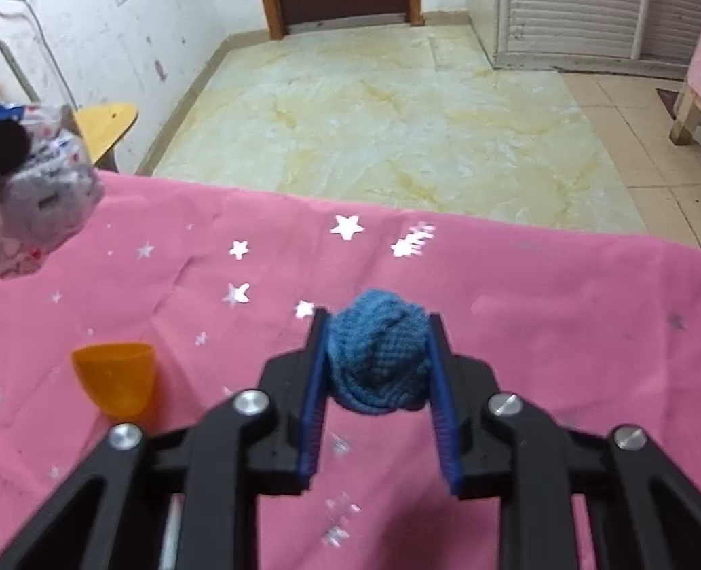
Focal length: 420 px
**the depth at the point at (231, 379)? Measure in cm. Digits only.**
18.2

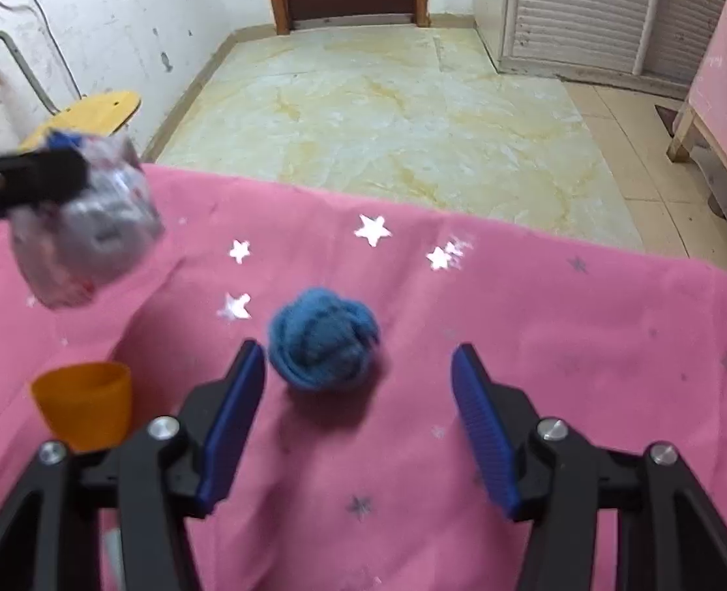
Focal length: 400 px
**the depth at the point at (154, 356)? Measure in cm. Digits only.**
15.0

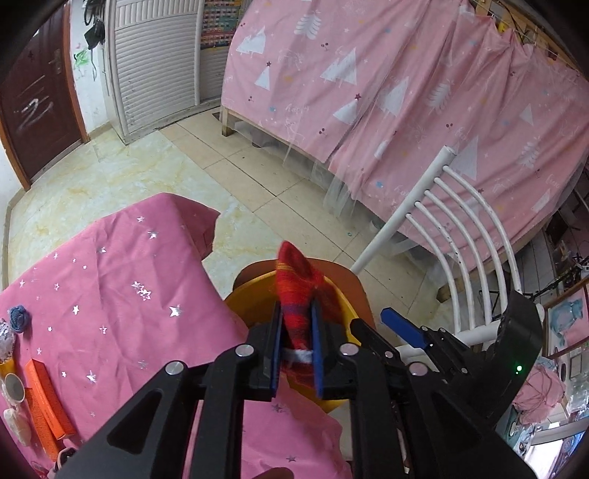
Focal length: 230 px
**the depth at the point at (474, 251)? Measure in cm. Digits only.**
31.8

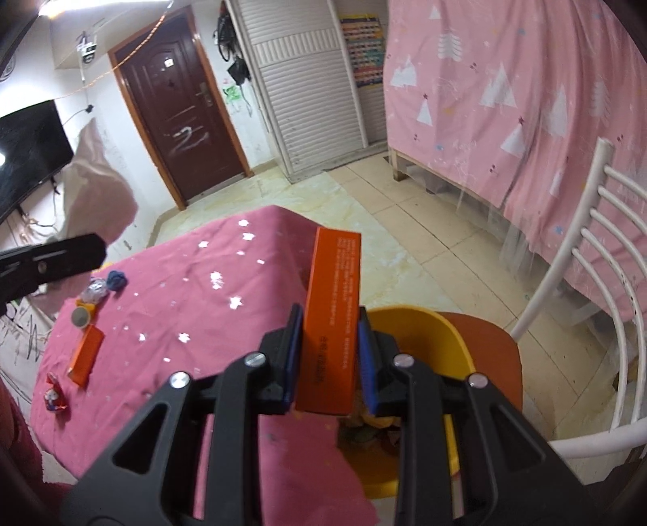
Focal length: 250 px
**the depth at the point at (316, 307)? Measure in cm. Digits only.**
10.7

